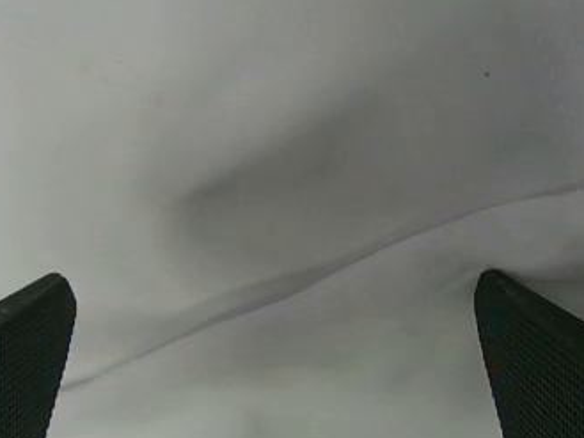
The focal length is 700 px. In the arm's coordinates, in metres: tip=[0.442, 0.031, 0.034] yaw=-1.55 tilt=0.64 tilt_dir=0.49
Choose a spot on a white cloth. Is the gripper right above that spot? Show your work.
White cloth: pixel (176, 38)
Going straight down, the gripper lands at: (297, 256)
Gap right in the picture ≈ -0.028 m
Gap up in the picture ≈ 0.051 m
Picture right, in the arm's axes = (cos(yaw), sin(yaw)) = (cos(-1.55), sin(-1.55)) = (0.021, -1.000)
Picture up, in the arm's axes = (-sin(yaw), cos(yaw)) = (1.000, 0.021)
Move = gap right × picture right + gap up × picture up = -0.028 × (0.021, -1.000) + 0.051 × (1.000, 0.021) = (0.050, 0.029) m
Target = tip + move = (0.442, 0.031) + (0.050, 0.029) = (0.492, 0.060) m
Distance to move = √(0.050² + 0.029²) = 0.058 m
Lined up (within 0.02 m)? 0.058 ≥ 0.02, so no
